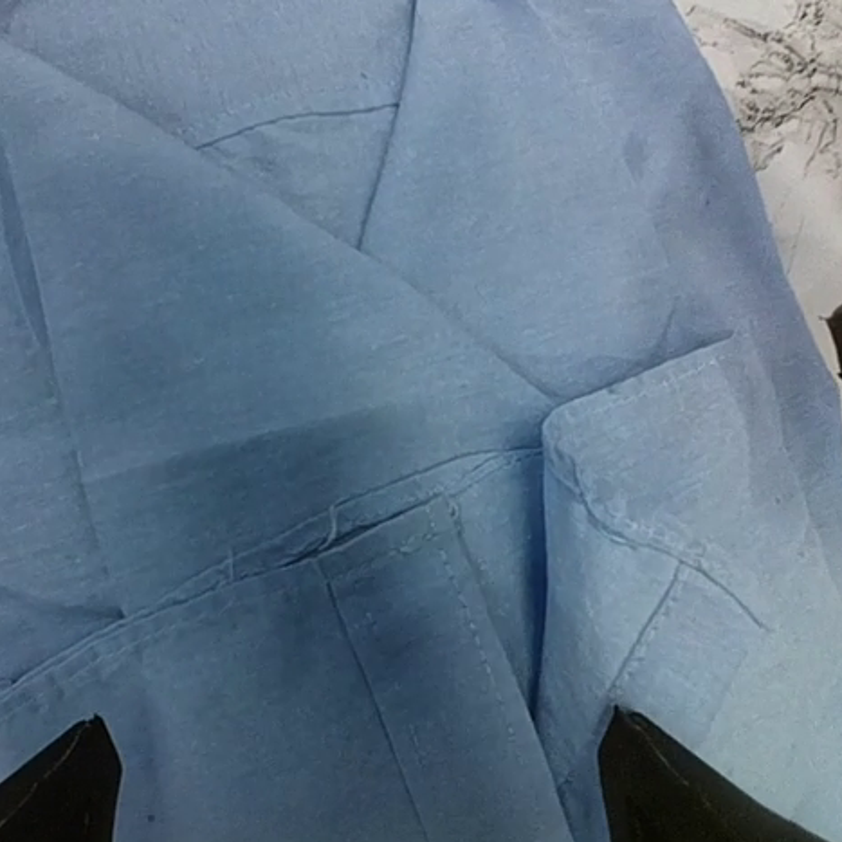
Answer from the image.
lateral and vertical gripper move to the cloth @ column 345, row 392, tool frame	3 mm left and 44 mm up.
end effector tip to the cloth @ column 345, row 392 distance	72 mm.
